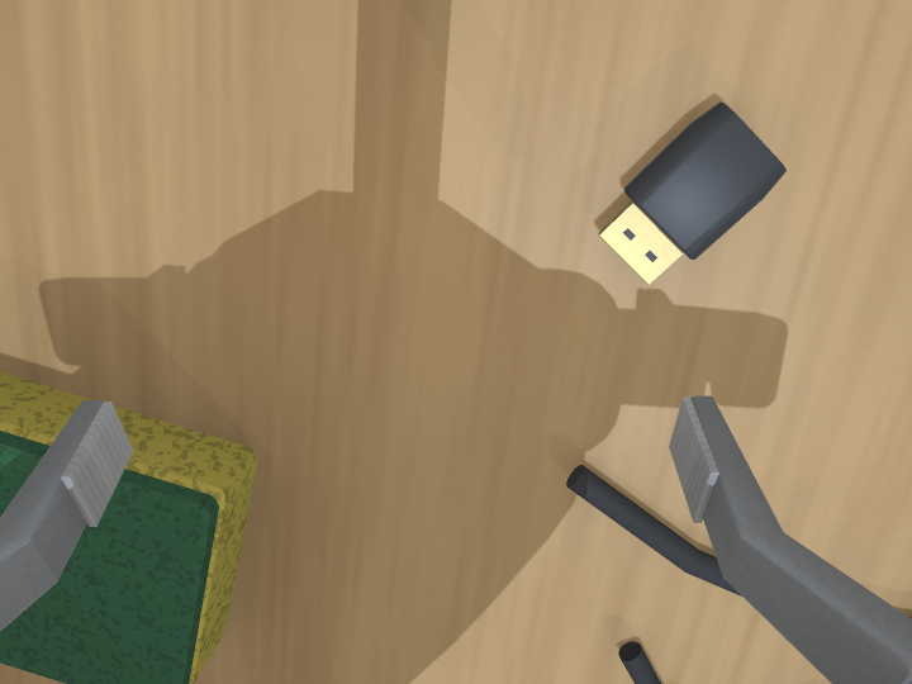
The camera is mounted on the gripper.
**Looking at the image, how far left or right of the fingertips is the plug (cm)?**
5 cm right to line up with the plug.

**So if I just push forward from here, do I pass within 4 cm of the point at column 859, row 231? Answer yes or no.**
no

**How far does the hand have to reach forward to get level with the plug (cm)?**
About 3 cm, forward only.

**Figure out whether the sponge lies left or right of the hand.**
Confirmed: left.

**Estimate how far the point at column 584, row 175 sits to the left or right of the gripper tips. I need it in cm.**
It's 4 cm right.

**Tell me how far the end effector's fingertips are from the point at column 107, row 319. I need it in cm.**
9 cm away.

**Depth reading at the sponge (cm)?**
Its depth is about 14 cm.

